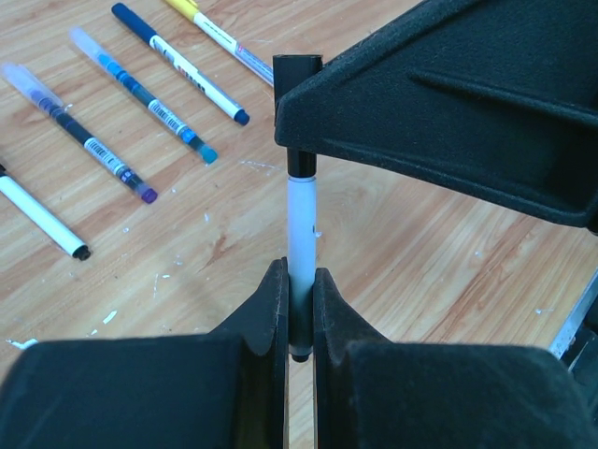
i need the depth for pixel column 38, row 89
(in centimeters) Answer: 24.7 centimeters
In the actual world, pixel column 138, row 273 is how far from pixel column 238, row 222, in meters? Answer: 0.070 meters
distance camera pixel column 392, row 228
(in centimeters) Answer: 26.6 centimeters
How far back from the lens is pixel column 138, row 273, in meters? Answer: 0.222 meters
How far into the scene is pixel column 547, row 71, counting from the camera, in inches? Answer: 3.3 inches
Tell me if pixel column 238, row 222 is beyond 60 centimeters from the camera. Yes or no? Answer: no
